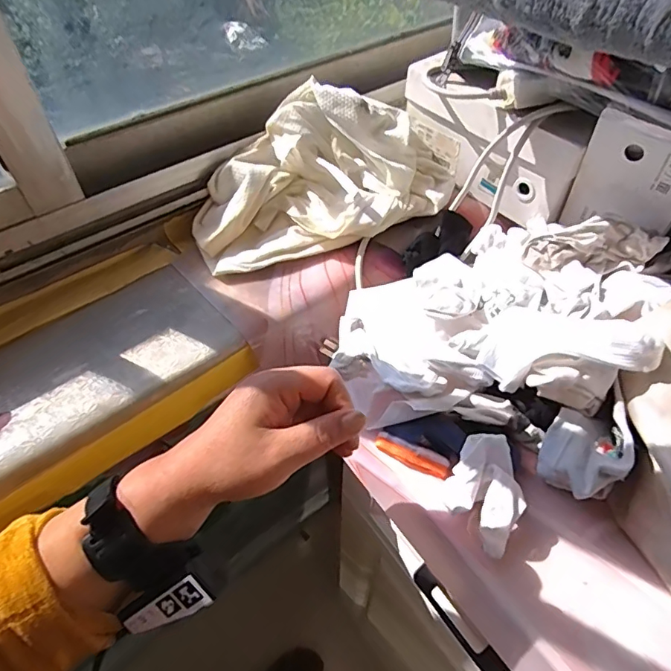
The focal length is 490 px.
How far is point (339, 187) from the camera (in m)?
0.53
